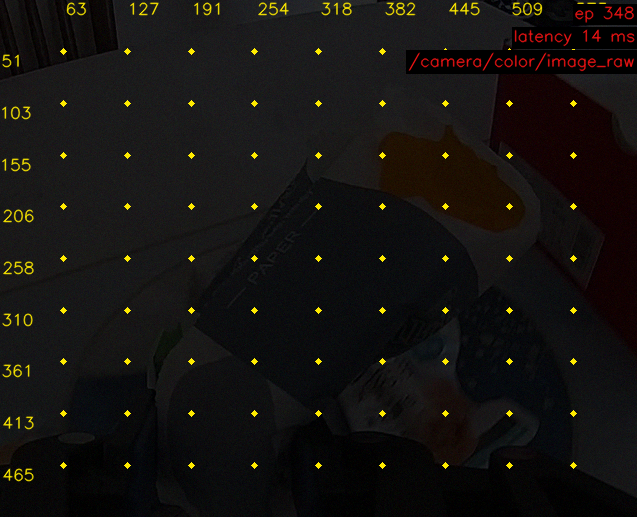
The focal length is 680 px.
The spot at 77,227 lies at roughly 41.8 cm from the camera.
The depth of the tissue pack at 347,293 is 12.2 cm.
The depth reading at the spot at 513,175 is 14.3 cm.
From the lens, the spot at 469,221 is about 13.3 cm away.
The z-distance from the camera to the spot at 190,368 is 12.0 cm.
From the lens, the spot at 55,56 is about 116.0 cm away.
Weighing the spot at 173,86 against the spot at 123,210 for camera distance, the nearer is the spot at 123,210.
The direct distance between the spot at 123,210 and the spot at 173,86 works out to 17.4 cm.
